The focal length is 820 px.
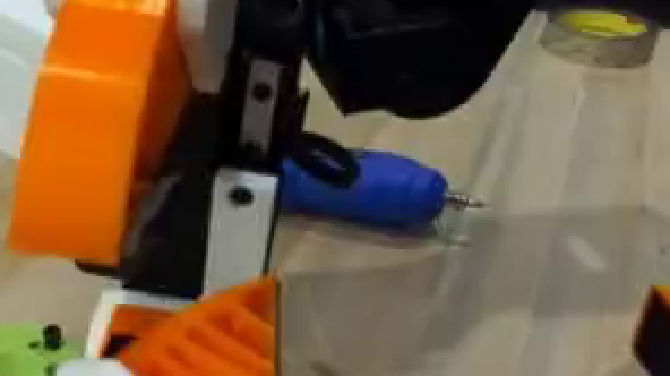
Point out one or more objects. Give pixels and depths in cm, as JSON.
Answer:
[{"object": "blue screwdriver", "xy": [376, 189], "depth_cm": 51.2}]

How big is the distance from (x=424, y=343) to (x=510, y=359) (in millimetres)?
45

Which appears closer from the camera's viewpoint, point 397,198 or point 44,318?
point 44,318

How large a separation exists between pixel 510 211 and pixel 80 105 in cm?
45.0

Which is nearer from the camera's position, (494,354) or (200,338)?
(200,338)

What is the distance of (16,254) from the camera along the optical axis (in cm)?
48.2

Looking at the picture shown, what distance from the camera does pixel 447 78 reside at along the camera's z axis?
1.055 ft

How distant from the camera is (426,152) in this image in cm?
63.5

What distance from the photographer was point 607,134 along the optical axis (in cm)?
68.2

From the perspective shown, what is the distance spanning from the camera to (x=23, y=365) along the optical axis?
37.6 centimetres

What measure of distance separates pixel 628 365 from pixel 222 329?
32.6cm

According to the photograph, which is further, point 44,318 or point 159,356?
point 44,318

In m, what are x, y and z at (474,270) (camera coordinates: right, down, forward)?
(0.083, 0.050, 0.502)

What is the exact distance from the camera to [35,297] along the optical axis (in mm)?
448

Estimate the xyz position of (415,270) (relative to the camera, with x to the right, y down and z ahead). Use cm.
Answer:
(4.8, 5.0, 49.8)

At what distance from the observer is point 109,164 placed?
151 mm

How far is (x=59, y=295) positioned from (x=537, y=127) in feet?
1.345

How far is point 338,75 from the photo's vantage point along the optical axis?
0.311m
